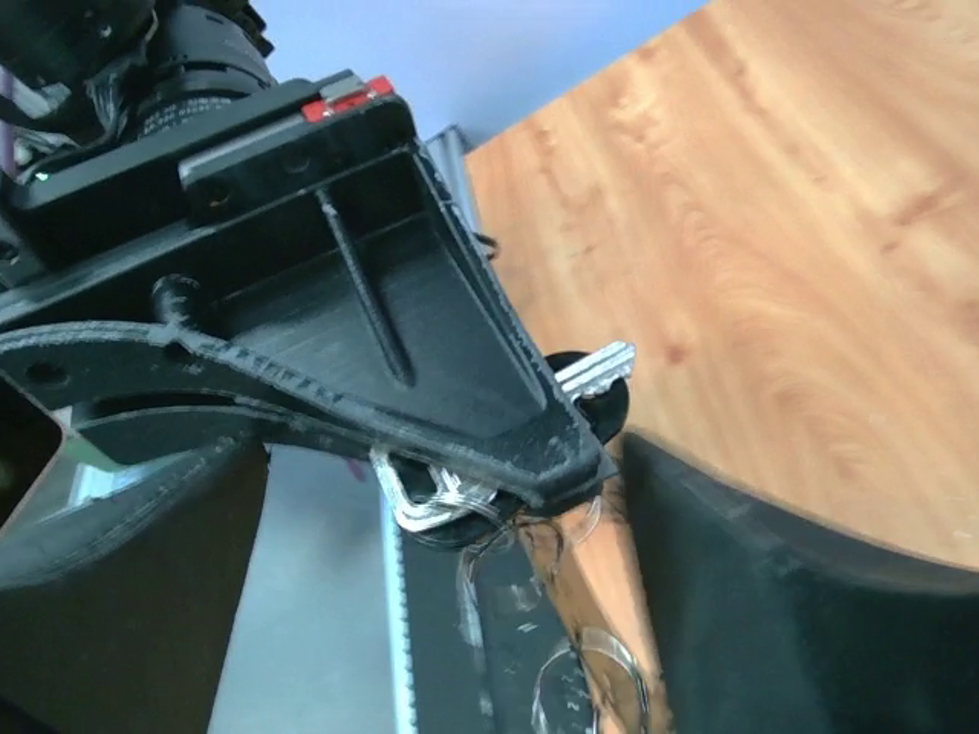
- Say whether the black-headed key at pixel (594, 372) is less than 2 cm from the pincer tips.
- no
